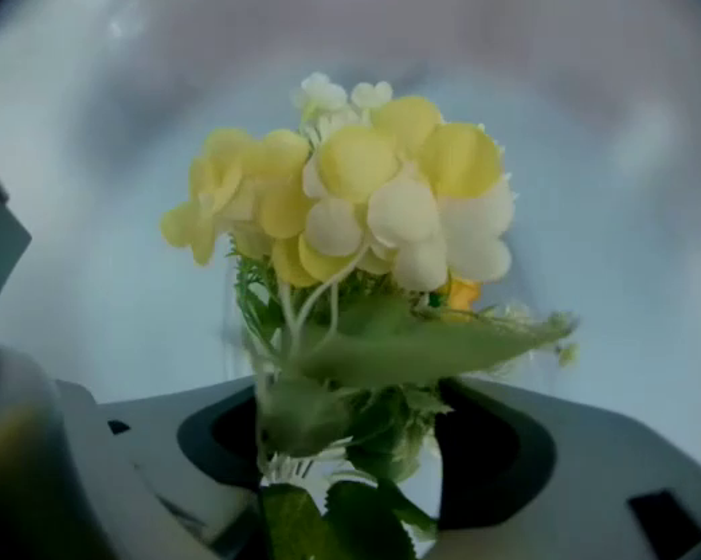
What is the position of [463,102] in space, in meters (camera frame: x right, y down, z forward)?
(0.144, -0.232, 0.187)

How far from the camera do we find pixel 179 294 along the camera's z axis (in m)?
0.187

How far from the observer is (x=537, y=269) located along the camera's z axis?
0.149 metres

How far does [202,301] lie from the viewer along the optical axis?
0.180 meters

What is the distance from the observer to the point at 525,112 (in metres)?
0.166

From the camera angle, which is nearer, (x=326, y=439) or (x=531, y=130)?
(x=326, y=439)

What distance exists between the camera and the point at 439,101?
194 millimetres

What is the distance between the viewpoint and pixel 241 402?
71mm

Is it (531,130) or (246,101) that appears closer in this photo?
(531,130)

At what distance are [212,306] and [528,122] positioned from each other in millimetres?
428

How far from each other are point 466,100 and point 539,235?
7.99 inches

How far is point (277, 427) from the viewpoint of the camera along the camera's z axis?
0.075 metres

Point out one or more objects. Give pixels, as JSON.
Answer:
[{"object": "blooms", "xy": [353, 198]}]

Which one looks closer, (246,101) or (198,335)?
(198,335)

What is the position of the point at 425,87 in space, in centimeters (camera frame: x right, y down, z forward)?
(9.9, -26.7, 20.3)

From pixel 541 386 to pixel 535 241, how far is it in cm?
15.9

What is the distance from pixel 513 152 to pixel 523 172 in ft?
0.094

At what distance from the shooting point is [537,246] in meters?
0.152
